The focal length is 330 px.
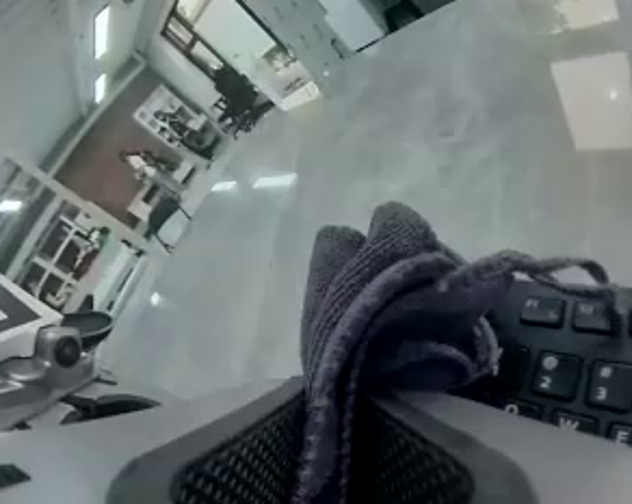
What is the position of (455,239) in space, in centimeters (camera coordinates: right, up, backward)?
(8.1, 0.7, -18.0)

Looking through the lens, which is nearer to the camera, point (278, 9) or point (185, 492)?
point (185, 492)

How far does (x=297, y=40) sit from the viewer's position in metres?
3.31

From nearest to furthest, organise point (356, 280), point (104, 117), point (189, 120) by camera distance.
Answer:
1. point (356, 280)
2. point (104, 117)
3. point (189, 120)

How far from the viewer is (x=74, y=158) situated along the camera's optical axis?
4.10 metres

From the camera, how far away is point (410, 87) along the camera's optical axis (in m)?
0.32

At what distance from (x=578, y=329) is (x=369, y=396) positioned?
0.314 feet

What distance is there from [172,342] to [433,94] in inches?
15.98

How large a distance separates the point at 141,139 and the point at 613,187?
559.6 cm

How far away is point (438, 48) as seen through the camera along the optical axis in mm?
324

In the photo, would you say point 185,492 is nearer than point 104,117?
Yes

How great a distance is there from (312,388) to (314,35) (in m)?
3.89

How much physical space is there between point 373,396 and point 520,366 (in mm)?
74

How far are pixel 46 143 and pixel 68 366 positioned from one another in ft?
18.46

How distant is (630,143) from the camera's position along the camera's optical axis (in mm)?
122

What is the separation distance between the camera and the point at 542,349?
0.12 metres

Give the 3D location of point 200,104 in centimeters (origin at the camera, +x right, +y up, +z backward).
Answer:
(-195.9, 241.3, -494.1)

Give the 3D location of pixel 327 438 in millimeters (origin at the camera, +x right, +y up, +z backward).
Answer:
(3, -56, -92)

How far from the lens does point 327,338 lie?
9.8 centimetres

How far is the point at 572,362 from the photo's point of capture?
11.0 cm

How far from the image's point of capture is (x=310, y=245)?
283mm

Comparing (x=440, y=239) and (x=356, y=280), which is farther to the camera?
(x=440, y=239)

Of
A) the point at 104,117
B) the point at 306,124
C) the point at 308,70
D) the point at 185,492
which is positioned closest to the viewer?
the point at 185,492
